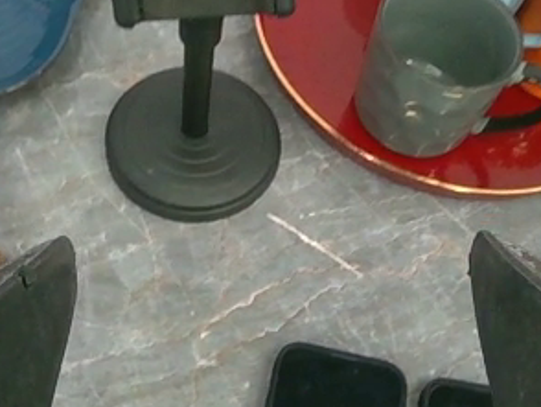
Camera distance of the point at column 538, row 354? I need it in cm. Roughly 11.1 cm.
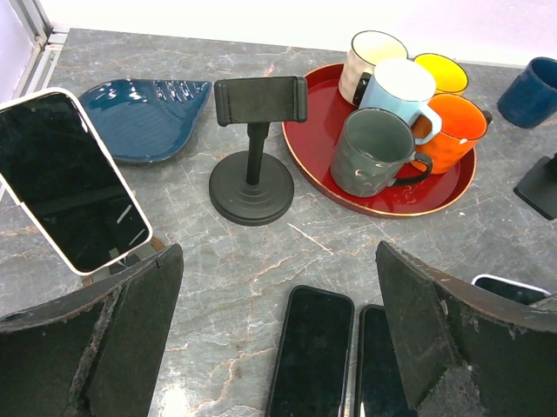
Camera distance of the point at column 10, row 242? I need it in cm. Roughly 38.0 cm.
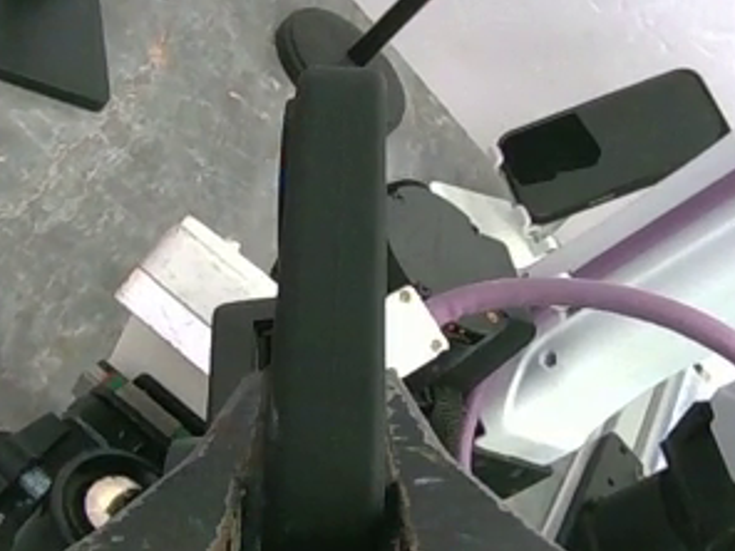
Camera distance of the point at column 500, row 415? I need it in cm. Roughly 34.8 cm.
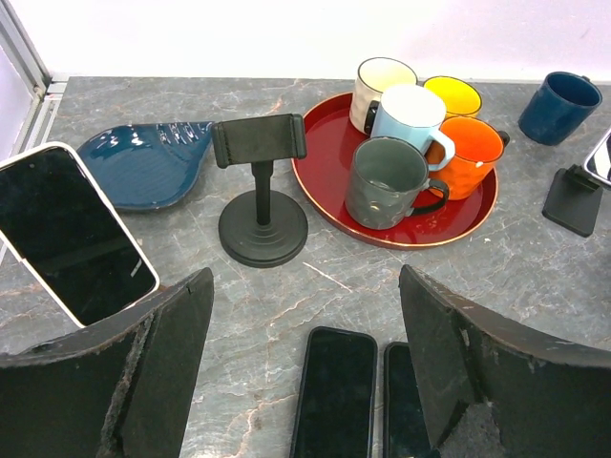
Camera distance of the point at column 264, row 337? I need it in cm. Roughly 40.7 cm.
